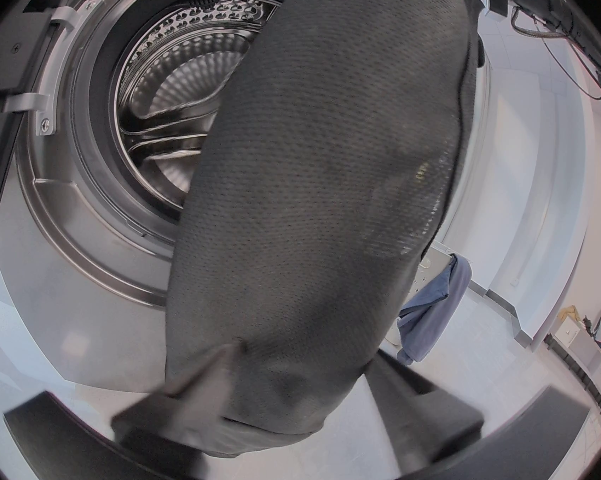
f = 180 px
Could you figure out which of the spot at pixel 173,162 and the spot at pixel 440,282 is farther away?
the spot at pixel 440,282

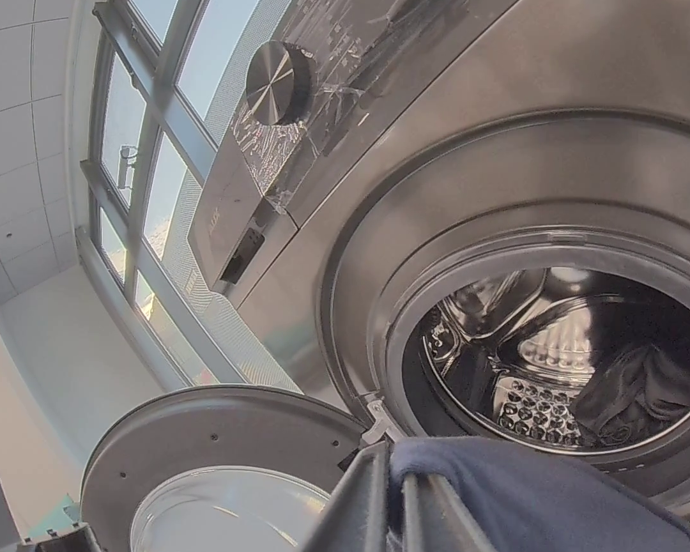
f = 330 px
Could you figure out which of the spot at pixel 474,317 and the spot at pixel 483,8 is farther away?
the spot at pixel 474,317

